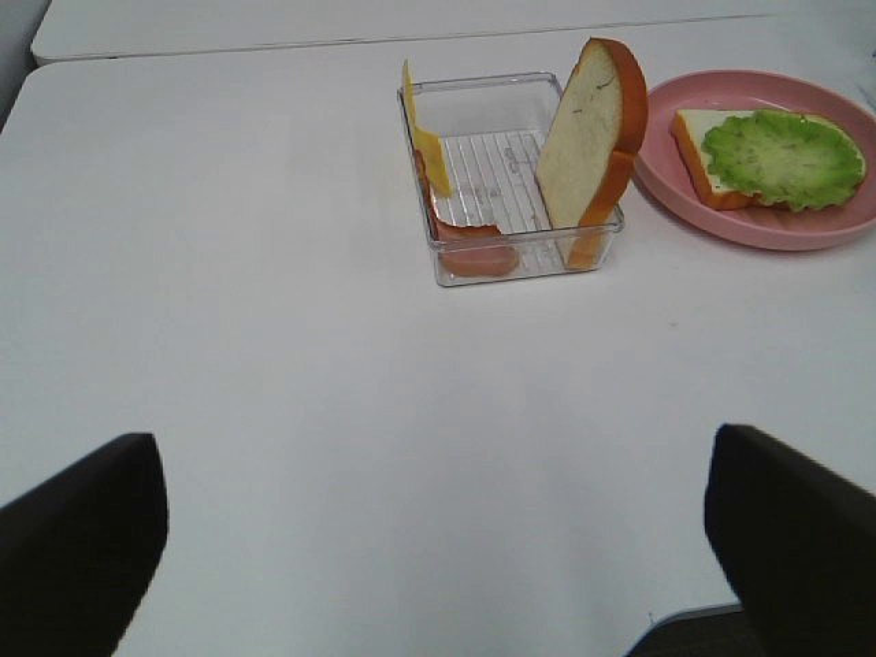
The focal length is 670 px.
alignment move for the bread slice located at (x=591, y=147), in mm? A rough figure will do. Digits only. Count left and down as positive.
(-108, -7)
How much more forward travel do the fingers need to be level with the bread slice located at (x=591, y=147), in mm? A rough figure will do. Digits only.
350
